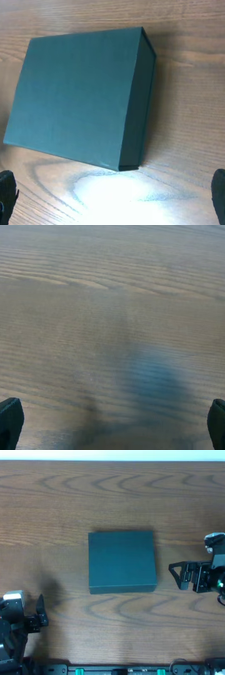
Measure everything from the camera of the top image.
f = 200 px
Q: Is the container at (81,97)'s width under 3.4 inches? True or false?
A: False.
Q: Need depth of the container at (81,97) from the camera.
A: 10.6 inches.
